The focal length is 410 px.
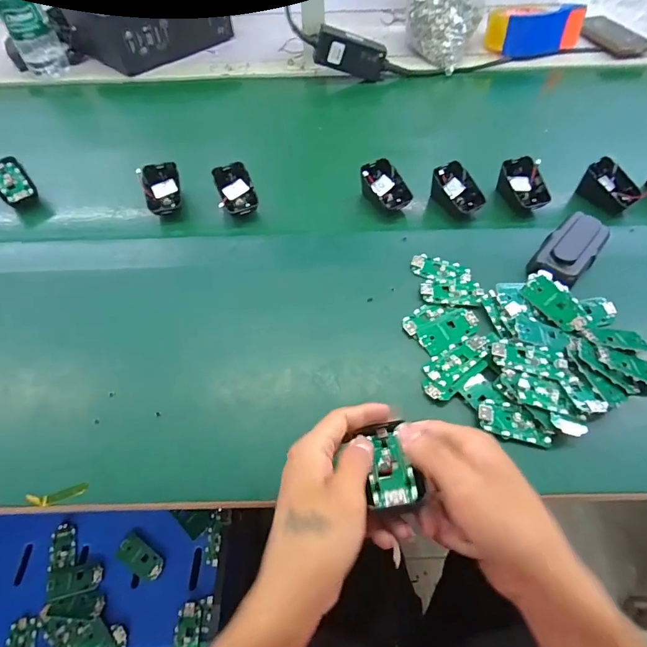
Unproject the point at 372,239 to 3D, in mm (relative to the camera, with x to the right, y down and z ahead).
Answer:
(58, -99, 489)

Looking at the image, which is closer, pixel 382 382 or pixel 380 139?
pixel 382 382

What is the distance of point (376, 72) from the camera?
0.70m

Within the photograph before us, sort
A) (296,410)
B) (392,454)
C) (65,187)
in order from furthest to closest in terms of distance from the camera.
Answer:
(65,187) > (296,410) > (392,454)

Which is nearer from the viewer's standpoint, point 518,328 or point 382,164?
point 518,328

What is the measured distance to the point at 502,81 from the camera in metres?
0.78

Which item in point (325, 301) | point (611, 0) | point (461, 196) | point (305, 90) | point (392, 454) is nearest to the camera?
point (392, 454)

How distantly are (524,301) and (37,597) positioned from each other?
0.65m

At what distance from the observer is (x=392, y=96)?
0.74 m

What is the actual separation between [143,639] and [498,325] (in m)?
0.53

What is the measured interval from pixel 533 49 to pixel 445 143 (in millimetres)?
219

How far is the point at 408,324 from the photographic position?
41.7 cm

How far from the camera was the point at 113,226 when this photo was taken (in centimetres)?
51.6

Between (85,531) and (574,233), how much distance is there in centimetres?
68.9

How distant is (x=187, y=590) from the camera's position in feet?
1.61

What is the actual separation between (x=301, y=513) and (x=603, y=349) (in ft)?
1.04

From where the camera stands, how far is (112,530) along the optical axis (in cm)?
52.7

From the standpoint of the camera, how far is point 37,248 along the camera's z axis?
496 mm

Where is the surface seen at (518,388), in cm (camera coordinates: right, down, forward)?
(17.4, 5.8, 36.7)

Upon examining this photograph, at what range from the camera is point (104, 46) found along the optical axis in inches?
27.88

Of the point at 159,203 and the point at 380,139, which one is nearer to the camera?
the point at 159,203

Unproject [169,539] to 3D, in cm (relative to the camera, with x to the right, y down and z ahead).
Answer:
(-19.3, 27.1, 51.6)

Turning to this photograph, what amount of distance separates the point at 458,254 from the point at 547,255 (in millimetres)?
91
